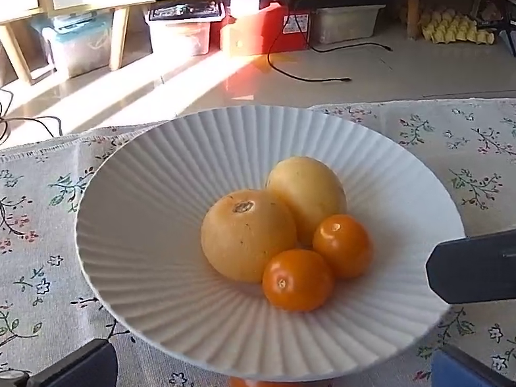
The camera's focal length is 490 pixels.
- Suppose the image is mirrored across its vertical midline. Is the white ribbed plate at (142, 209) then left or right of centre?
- Right
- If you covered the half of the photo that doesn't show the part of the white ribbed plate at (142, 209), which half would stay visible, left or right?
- Left
